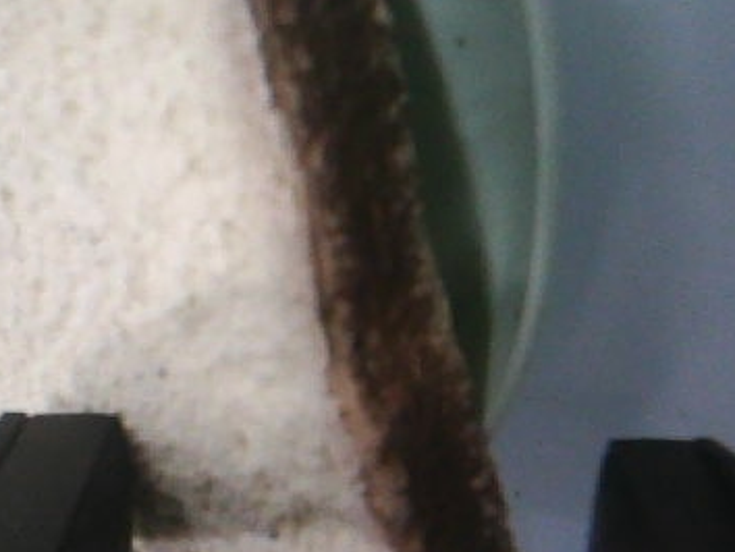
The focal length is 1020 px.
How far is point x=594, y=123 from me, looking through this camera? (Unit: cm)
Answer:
10 cm.
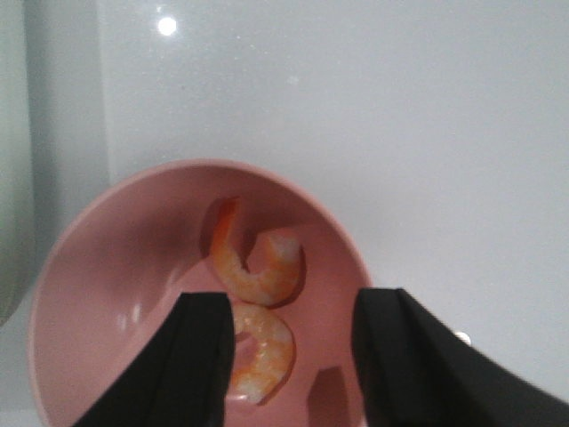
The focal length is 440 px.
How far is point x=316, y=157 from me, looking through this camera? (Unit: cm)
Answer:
22 cm.
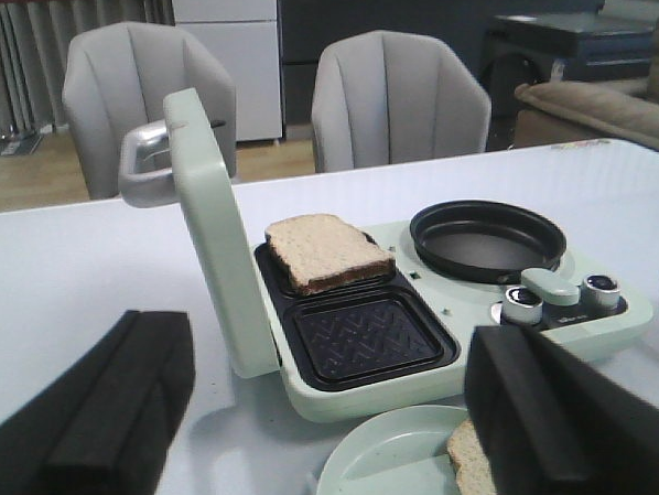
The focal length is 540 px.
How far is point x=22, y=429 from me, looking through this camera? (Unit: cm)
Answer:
8 cm.
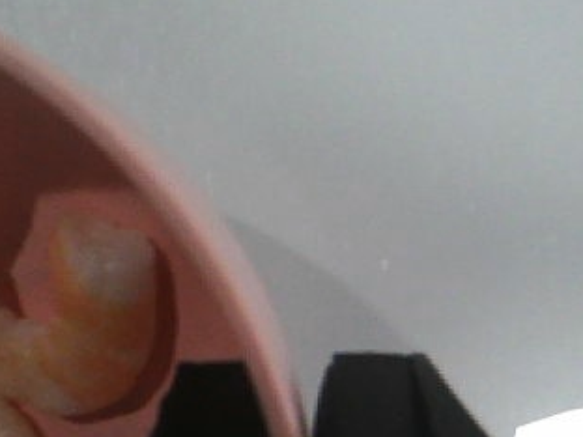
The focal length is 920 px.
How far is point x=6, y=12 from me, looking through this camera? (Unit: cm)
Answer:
17 cm.
